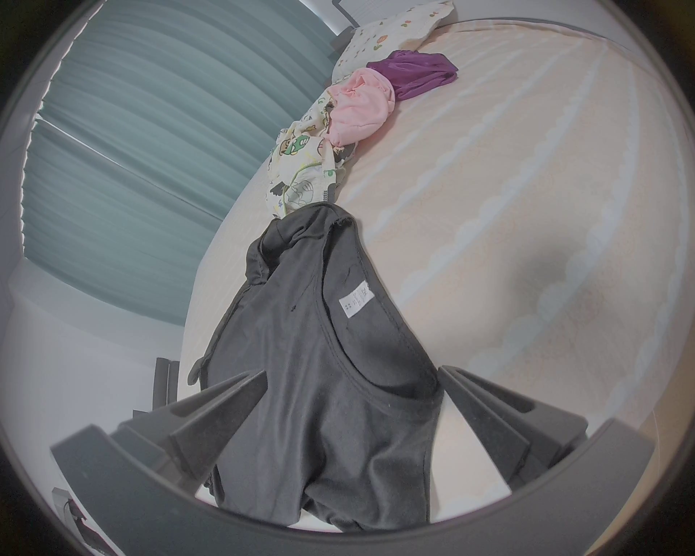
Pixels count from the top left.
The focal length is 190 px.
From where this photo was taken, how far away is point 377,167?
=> 0.225 m
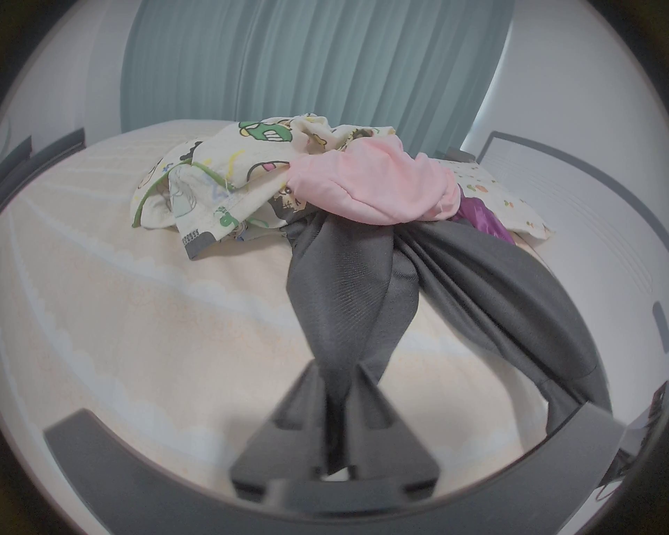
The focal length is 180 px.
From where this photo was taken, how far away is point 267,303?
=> 0.105 m
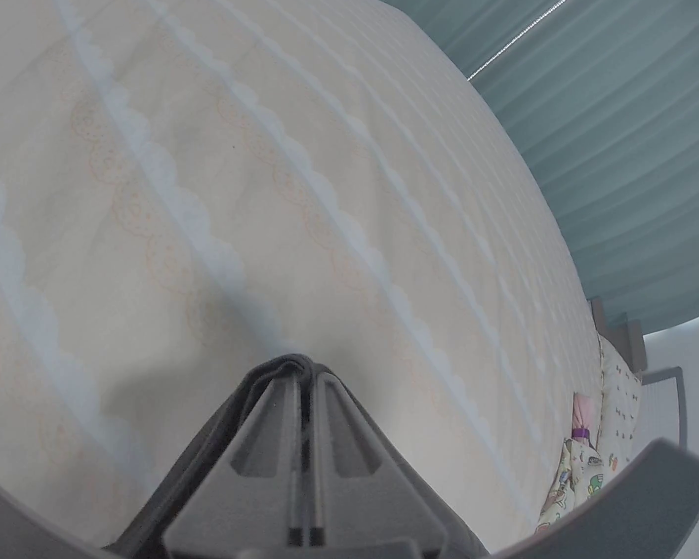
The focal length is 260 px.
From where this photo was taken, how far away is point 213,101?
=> 0.115 m
